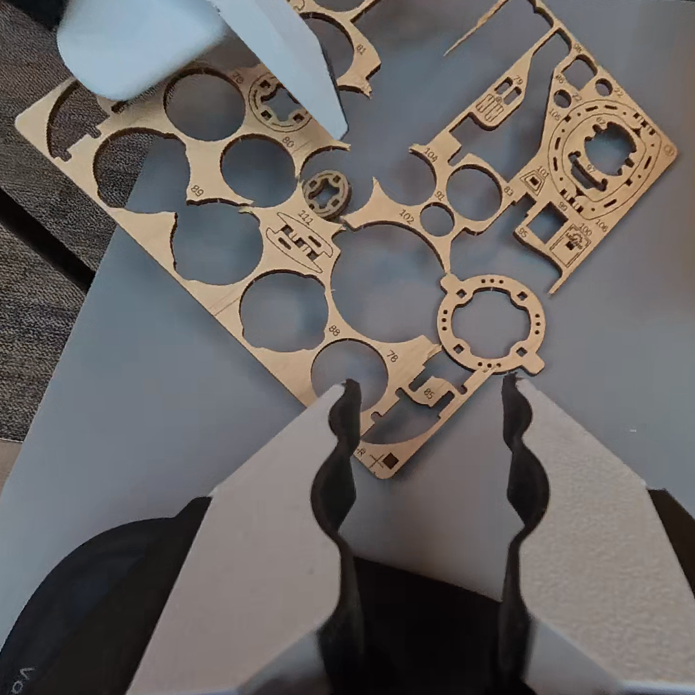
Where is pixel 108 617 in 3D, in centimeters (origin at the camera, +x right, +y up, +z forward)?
(-3.2, -3.8, 7.4)

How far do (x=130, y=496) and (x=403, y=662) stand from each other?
4.45 inches

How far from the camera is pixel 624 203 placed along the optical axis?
0.668 feet

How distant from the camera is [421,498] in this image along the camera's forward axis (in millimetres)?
173

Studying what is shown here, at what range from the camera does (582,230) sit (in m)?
0.202

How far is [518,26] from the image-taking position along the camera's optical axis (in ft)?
0.859

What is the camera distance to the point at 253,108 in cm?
20.6

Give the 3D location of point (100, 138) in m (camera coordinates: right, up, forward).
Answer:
(-0.074, 0.063, 0.196)

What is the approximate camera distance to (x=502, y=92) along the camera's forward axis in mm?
220

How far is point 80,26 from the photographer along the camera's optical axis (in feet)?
0.572

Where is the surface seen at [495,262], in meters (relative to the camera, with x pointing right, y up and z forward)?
(0.062, 0.033, 0.208)

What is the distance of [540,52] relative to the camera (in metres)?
0.250

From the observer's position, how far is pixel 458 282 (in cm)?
20.3
